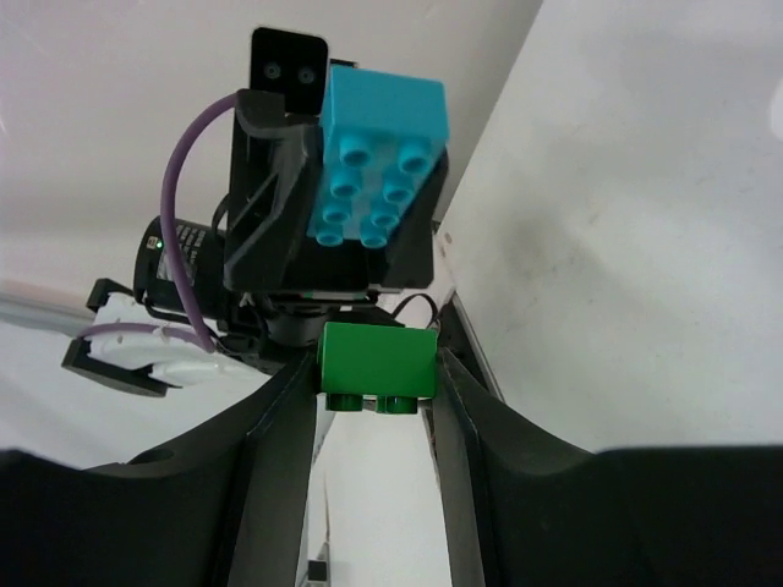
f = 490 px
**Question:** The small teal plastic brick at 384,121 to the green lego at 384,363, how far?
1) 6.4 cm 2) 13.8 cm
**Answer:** 1)

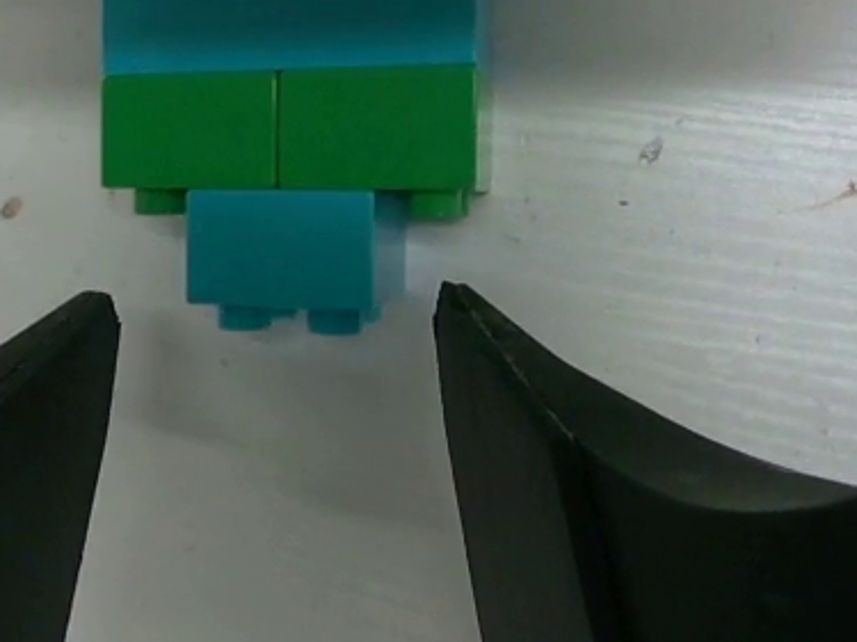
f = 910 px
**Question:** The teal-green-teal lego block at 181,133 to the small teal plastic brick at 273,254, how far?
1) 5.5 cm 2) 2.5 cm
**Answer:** 2)

